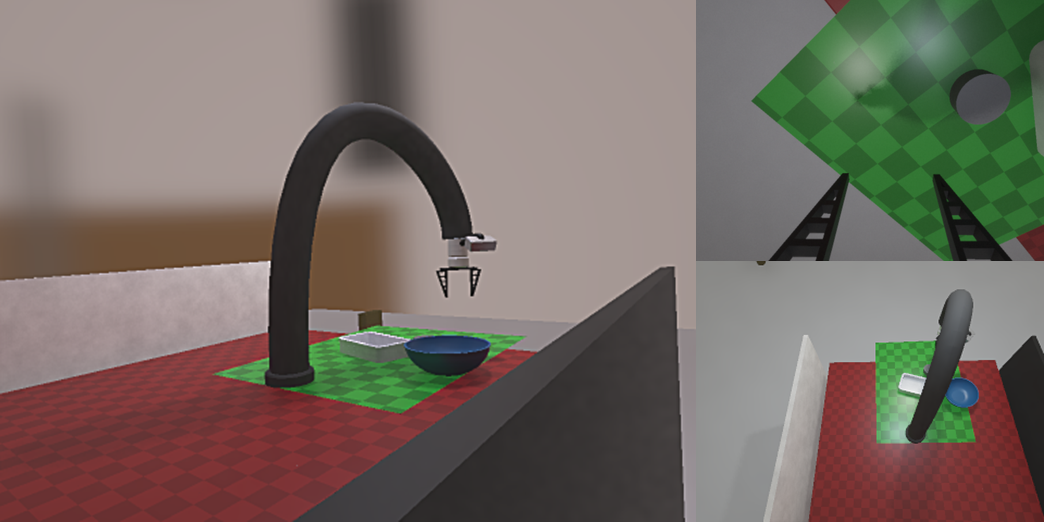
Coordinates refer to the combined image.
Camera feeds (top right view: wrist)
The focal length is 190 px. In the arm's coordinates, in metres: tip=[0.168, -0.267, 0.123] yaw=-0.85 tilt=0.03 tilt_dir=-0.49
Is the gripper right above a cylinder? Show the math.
Cylinder: at (980, 96)
Going straight down, the gripper lands at: (888, 115)
Error right in the picture: about 0.095 m
Error up in the picture: about 0.032 m
Picture right, in the arm's axes = (cos(yaw), sin(yaw)) = (cos(-0.85), sin(-0.85)) = (0.660, -0.751)
Picture up, in the arm's axes = (-sin(yaw), cos(yaw)) = (0.751, 0.660)
Move = error right * picture right + error up * picture up = 0.095 * (0.660, -0.751) + 0.032 * (0.751, 0.660) = (0.087, -0.050) m
New position = tip + move = (0.168, -0.267) + (0.087, -0.050) = (0.255, -0.317) m
Length of the move = sqrt(0.087^2 + (-0.050)^2) = 0.100 m
Lined up (within 0.02 m)? 0.100 >= 0.02, so no
